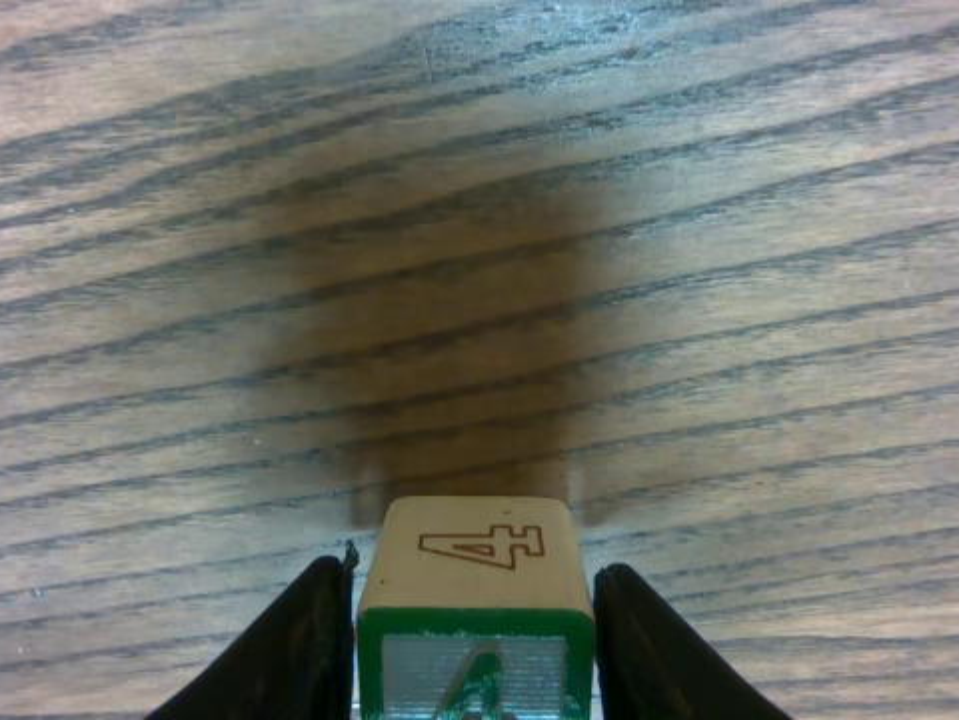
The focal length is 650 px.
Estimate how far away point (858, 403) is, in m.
0.10
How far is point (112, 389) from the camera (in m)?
0.10
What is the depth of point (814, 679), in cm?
11.7
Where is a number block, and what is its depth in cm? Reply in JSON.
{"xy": [476, 611], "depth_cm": 7.6}
